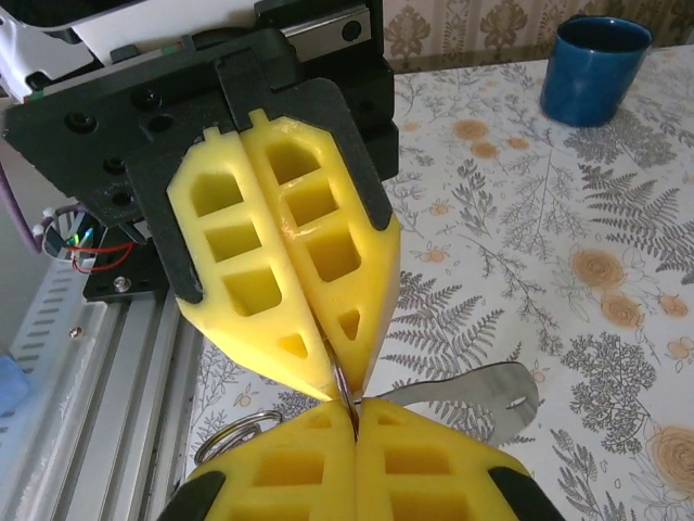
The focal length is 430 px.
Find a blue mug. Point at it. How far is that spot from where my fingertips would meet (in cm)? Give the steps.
Where the fingertips would meet: at (355, 421), depth ≈ 9.3 cm
Blue mug: at (599, 53), depth ≈ 40.0 cm
Ahead = object depth - fingertip depth = 40.0 - 9.3 = 30.7 cm
Right of the fingertips ≈ 23.6 cm
Down from the fingertips ≈ -23.2 cm
Straight-line distance = √(ahead² + right² + down²) = √(30.7² + 23.6² + (-23.2)²) = 45.1 cm
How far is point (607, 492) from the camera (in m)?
0.242
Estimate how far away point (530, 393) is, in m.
0.280
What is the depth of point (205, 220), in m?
0.093
